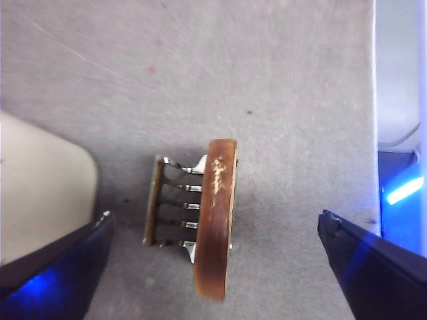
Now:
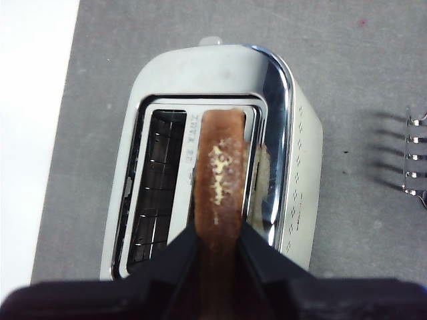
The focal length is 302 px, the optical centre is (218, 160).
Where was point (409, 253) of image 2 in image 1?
[176, 314]
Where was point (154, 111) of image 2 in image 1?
out of view
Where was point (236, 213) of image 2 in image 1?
moved
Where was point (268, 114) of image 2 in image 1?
out of view
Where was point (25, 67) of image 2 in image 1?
out of view
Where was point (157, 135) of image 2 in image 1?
out of view
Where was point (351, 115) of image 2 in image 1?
[135, 161]
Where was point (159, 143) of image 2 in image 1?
out of view
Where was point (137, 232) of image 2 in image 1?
out of view
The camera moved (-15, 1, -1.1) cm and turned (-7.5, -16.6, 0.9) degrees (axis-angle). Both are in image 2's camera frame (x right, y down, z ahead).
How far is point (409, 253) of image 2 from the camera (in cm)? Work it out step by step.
Match in image 1: (176, 314)
Lens distortion: small
With the camera's turn undone = (176, 314) rotated by (7.5, 16.6, -0.9) degrees = (266, 267)
Parallax in x = 266 - 409 = -143 px
Pixels from centre = 266 - 218 = 48 px
Depth = (focal length * move right - pixels from centre * move ahead) / parallax = (302 * (-15) - 48 * (-1.1)) / (-143) = (-4530 - (-52.8)) / (-143) = -4477.2 / (-143) = 31.3 cm
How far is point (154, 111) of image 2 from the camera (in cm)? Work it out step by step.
Match in image 1: out of view, so can't triangulate
Depth ≈ 27.0 cm
